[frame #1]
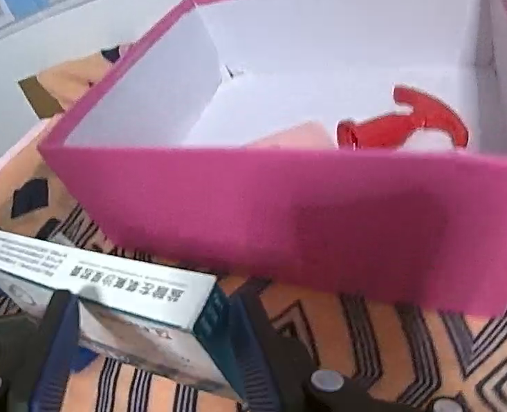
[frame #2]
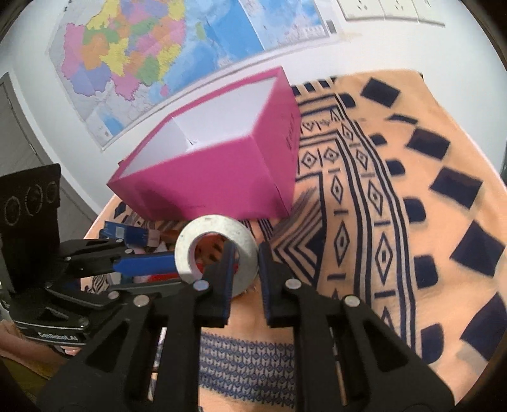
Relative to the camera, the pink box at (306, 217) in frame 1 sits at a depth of 19.7 centimeters.
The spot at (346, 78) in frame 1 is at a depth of 38.4 centimeters.
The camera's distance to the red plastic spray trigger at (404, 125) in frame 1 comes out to 29.5 centimeters.
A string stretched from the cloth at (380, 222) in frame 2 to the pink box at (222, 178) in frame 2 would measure 15.7 centimeters.
